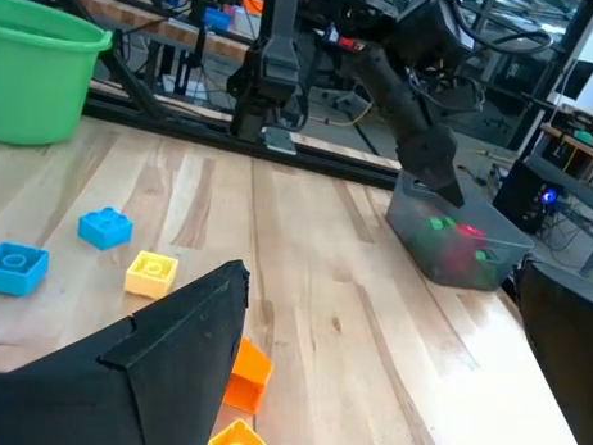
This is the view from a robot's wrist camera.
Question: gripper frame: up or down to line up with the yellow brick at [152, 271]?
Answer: Down

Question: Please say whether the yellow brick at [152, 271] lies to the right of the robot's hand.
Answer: No

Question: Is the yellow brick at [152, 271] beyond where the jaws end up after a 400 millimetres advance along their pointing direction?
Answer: No

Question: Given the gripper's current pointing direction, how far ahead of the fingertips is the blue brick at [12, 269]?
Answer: 164 millimetres

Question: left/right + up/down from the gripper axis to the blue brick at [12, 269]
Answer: Left 252 millimetres, down 87 millimetres

